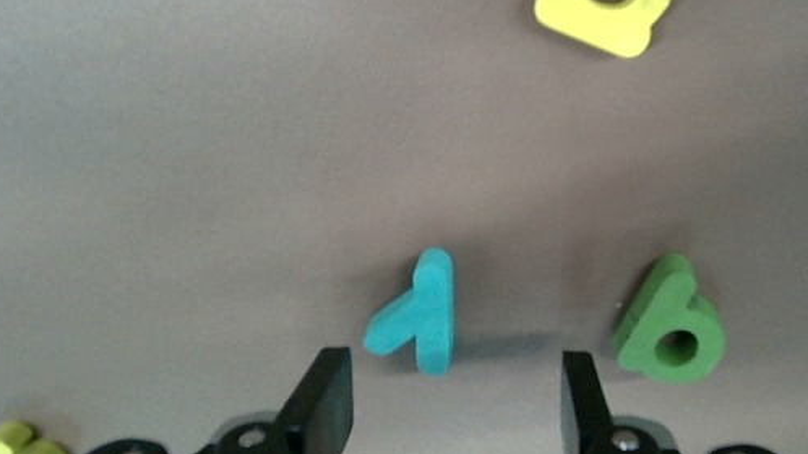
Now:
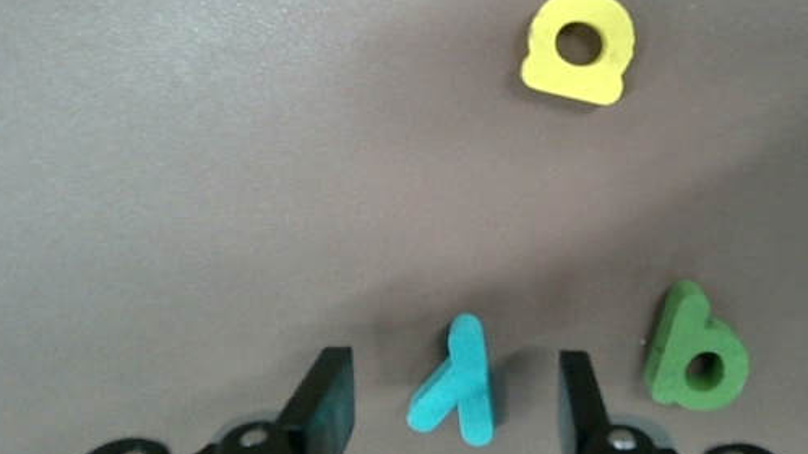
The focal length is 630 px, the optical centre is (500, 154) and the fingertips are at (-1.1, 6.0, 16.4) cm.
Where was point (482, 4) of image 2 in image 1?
out of view
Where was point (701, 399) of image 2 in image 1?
[668, 373]
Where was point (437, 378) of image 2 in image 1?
[397, 307]
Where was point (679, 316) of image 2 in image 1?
[661, 292]
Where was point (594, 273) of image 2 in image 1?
[580, 229]
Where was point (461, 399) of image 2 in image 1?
[420, 331]
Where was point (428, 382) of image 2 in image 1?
[388, 308]
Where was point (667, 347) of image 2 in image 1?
[643, 319]
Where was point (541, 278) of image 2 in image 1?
[521, 225]
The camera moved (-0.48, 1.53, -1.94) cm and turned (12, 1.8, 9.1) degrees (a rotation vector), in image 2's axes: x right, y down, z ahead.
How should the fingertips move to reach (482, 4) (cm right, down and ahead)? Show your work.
Match in image 1: out of view, so can't triangulate
Depth ≈ 15.0 cm
Right of the camera = (x - centre x) × depth / focal length = (482 - 500) × 15.0 / 630 = -0.4 cm
Down from the camera = (y - centre y) × depth / focal length = (4 - 154) × 15.0 / 630 = -3.6 cm
From the fingertips = (right, down, depth) - fingertips = (-0.4, -3.6, 15.0) - (-1.1, 6.0, 16.4) = (0.7, -9.6, -1.4) cm
Between the fingers? no
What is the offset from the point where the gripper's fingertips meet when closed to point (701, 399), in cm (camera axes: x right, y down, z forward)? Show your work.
Match in image 1: (668, 373)
Lens distortion: small
Without the rotation = (668, 373) rotated by (-12, -1.8, -9.1) degrees = (709, 500)
Shift in y = 500 - 399 = 101 px
Pixels from centre = 500 - 154 = 346 px
Depth = (focal length × move down - pixels from centre × move ahead) / shift = (630 × 1.53 - 346 × (-1.94)) / 101 = (963.9 - (-671.24)) / 101 = 1635.14 / 101 = 16.2 cm
Right of the camera = (x - centre x) × depth / focal length = (701 - 500) × 16.2 / 630 = 5.2 cm
Down from the camera = (y - centre y) × depth / focal length = (399 - 154) × 16.2 / 630 = 6.3 cm
From the fingertips = (right, down, depth) - fingertips = (5.2, 6.3, 16.2) - (-1.1, 6.0, 16.4) = (6.3, 0.3, -0.2) cm
Between the fingers? no
